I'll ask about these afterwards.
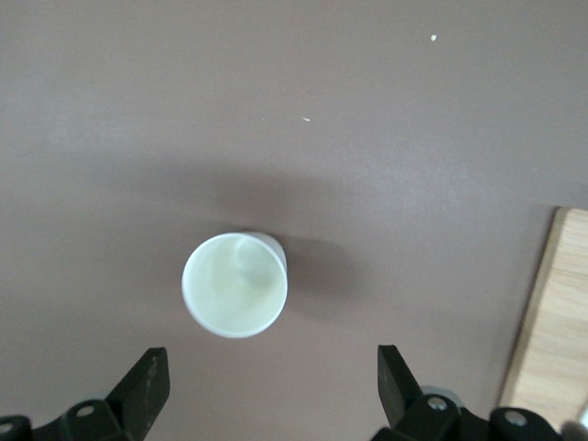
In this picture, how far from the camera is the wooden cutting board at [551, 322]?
29.9 cm

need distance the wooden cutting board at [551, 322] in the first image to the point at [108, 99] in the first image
44.2 cm

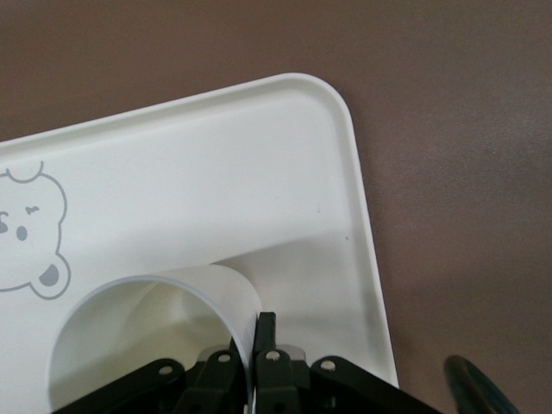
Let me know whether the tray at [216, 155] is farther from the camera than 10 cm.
yes

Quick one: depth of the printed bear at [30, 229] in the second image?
21.9 cm

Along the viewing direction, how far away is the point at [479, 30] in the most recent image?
17.8 cm

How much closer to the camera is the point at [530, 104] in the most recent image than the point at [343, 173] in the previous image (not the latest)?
14.3 cm

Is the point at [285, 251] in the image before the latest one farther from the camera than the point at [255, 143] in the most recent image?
yes

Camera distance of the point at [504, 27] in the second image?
17.6 cm

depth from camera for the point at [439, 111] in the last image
18.2 cm

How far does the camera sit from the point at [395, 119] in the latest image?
18.5 cm

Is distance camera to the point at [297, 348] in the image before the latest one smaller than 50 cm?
yes

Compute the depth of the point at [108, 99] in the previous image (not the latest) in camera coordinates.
33.1 cm

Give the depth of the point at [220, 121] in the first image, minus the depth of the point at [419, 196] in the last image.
14.0 cm

